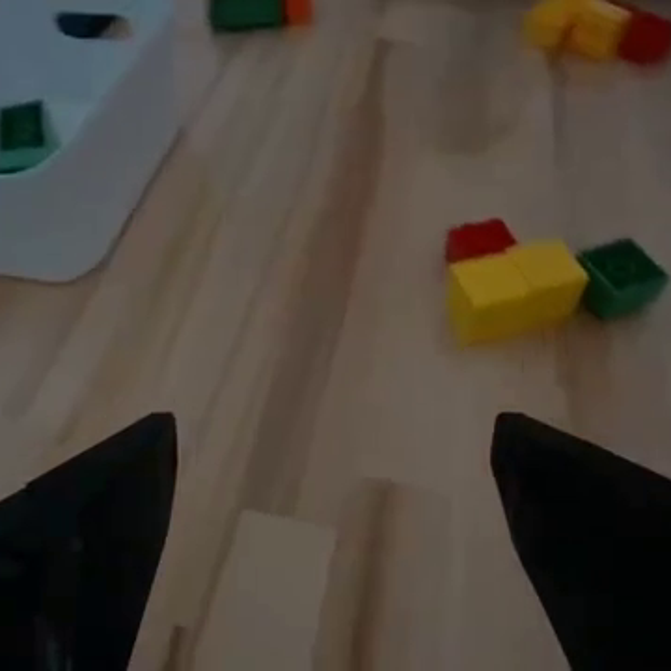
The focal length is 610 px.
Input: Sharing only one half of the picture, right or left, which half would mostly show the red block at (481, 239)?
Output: Right.
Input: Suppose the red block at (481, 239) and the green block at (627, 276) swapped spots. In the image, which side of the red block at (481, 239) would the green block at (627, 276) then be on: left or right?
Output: Left.
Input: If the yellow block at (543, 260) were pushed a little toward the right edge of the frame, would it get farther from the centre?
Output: Yes.
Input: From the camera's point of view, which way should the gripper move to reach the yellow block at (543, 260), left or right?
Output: Right.
